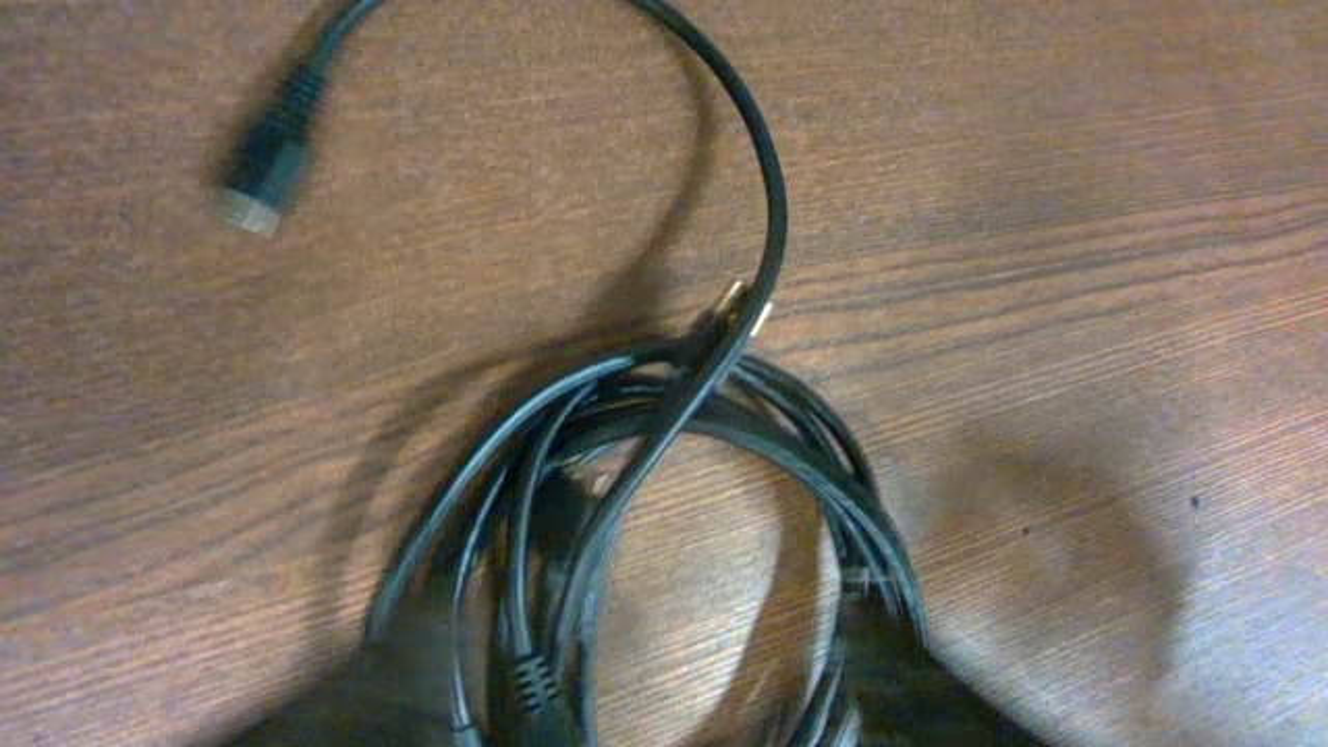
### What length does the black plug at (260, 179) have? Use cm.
Approximately 4.6 cm.

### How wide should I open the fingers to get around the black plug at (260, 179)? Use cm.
Somewhere near 1.6 cm.

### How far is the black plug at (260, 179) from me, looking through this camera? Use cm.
Somewhere near 17.7 cm.

